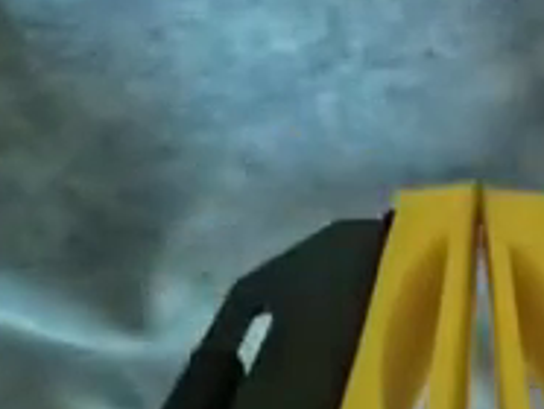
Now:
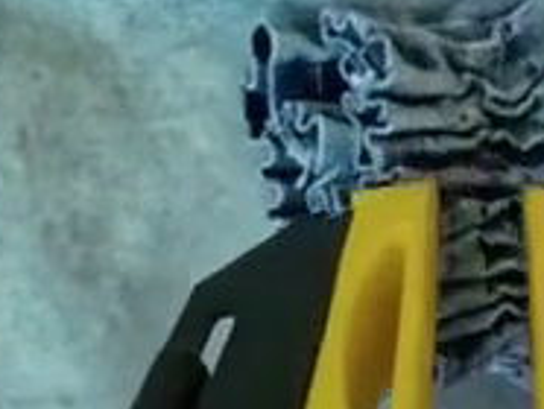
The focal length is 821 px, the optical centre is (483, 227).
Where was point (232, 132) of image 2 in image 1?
hidden
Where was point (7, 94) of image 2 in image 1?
out of view
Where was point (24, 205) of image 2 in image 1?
out of view
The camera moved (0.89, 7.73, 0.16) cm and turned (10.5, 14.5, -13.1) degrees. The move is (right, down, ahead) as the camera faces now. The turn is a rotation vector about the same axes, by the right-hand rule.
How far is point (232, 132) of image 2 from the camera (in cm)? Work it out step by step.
Same point in image 1: hidden, so can't triangulate
Estimated depth ≈ 21.0 cm
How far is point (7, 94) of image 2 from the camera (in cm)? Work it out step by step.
Same point in image 1: out of view, so can't triangulate
Estimated depth ≈ 16.1 cm
